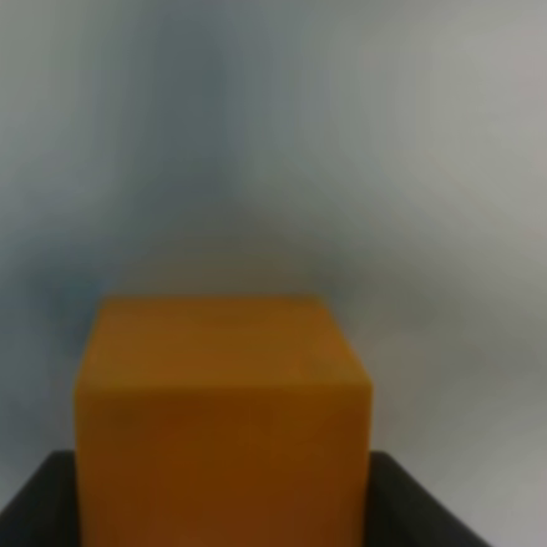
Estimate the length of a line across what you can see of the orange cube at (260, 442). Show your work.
True span ≈ 4.4 cm
Edge pixels: (77, 442), (368, 442)
Apparent span = 368 − 77 = 291 px
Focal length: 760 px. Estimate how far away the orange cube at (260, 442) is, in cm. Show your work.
Distance = focal length × true span / apparent span = 760 × 4.4 / 291 = 11.5 cm
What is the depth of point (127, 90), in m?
0.14
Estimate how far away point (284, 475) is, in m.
0.12
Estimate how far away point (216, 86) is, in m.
0.14
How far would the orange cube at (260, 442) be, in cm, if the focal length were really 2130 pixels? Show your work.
Distance = focal length × true span / apparent span = 2130 × 4.4 / 291 = 32.2 cm
